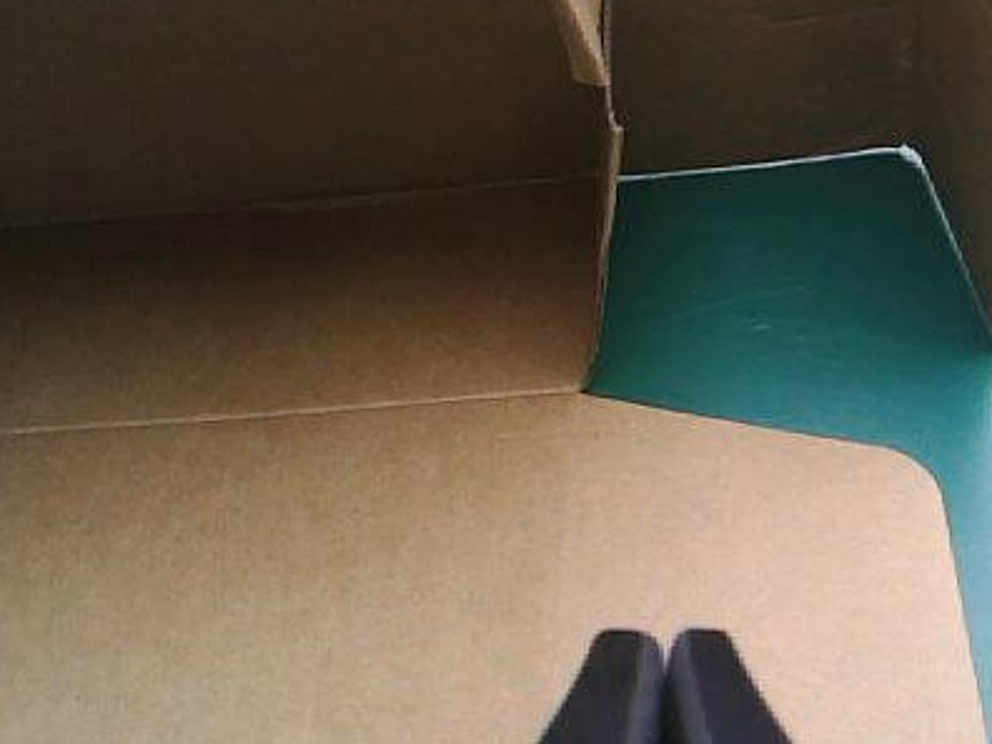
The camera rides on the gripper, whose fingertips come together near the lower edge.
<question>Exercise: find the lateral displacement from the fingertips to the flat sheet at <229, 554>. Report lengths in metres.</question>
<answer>left 0.115 m</answer>
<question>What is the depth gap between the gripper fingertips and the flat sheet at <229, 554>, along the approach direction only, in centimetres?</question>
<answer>19.4 cm</answer>
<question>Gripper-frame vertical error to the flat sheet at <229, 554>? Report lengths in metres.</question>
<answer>down 0.086 m</answer>
